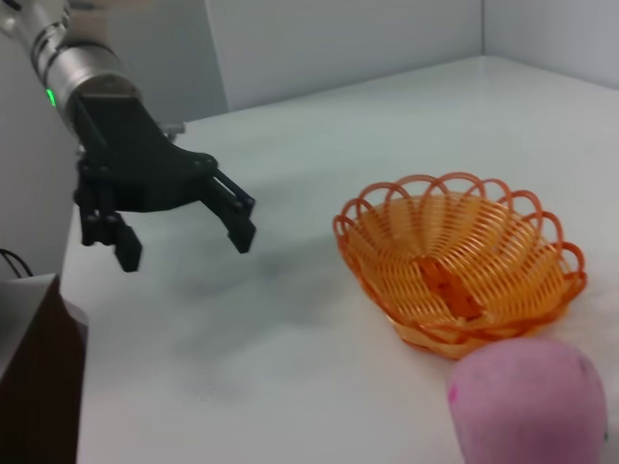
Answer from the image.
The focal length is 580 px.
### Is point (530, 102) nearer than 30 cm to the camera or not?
no

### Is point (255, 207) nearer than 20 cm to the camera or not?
no

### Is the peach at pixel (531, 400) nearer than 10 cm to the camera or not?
no

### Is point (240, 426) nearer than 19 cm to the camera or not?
no

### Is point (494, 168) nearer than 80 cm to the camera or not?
yes

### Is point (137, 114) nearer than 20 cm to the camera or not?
no

